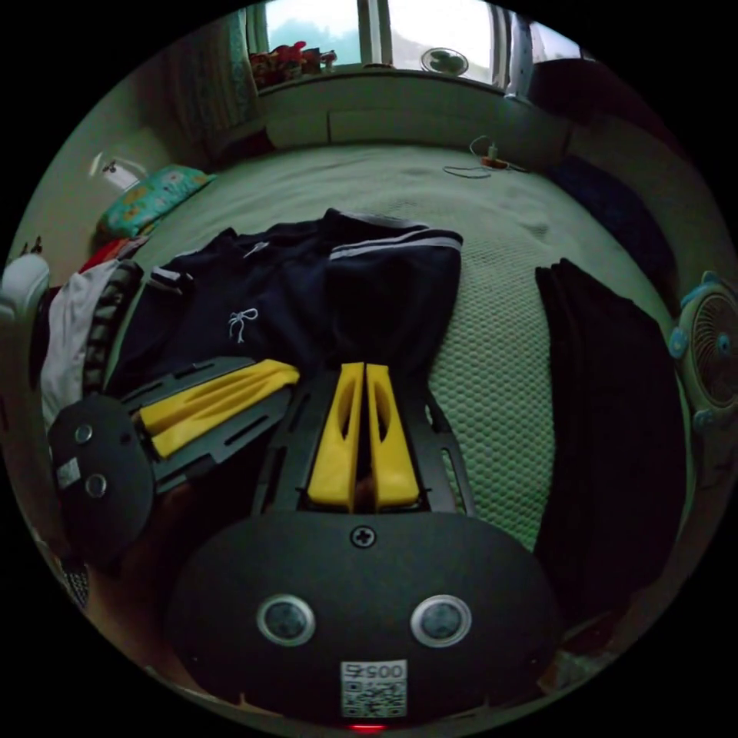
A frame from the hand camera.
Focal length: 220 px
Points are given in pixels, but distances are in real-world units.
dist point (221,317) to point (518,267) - 0.375 m
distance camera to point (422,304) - 0.178 m
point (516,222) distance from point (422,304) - 0.342 m
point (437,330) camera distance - 0.179 m
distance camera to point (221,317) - 0.211 m
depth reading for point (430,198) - 0.319 m
